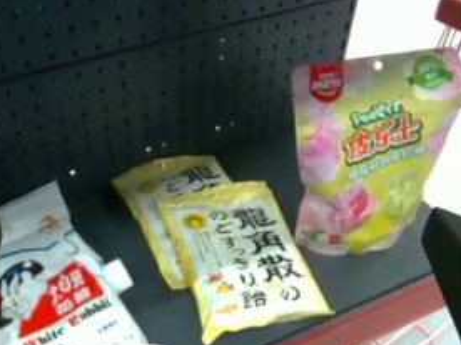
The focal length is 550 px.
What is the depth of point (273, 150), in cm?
71.7
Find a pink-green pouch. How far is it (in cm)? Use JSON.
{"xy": [374, 150], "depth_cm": 52.9}
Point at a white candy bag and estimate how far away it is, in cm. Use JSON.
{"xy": [59, 315], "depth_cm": 49.3}
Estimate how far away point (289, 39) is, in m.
0.65
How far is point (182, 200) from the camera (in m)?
0.61
